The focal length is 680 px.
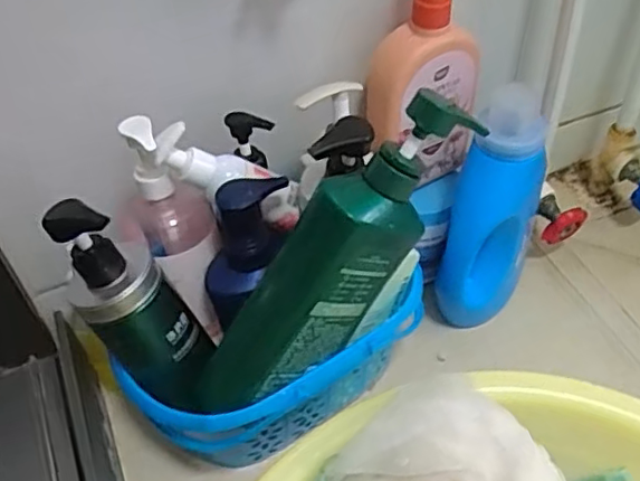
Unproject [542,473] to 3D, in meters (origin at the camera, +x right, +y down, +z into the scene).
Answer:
(0.135, 0.142, 0.409)

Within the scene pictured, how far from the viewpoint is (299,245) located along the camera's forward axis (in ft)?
1.528

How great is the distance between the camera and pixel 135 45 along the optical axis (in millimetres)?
502

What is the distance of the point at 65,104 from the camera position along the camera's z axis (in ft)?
1.699

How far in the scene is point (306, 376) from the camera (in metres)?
0.497

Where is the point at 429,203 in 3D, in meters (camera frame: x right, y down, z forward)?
(0.104, -0.035, 0.640)

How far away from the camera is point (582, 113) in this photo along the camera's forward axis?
777 millimetres

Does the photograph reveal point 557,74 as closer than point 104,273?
No

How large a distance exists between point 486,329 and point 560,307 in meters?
0.085

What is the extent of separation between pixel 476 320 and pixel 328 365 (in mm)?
226

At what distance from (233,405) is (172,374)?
0.056 m

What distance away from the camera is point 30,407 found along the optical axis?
64.1cm

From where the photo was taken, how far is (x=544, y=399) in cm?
44.7

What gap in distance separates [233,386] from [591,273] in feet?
1.442

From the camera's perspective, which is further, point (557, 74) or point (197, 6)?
point (557, 74)

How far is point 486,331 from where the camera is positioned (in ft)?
2.268

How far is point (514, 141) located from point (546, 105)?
0.373 feet

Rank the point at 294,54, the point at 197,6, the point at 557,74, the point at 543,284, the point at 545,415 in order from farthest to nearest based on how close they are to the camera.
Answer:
the point at 543,284
the point at 557,74
the point at 294,54
the point at 197,6
the point at 545,415

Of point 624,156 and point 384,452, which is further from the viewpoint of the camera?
point 624,156

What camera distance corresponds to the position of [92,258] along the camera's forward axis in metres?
0.464

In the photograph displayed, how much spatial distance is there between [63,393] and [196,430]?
220 millimetres

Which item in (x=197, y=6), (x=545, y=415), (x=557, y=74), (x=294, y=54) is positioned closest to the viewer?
(x=545, y=415)

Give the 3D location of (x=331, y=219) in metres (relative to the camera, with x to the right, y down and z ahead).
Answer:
(0.007, -0.013, 0.444)
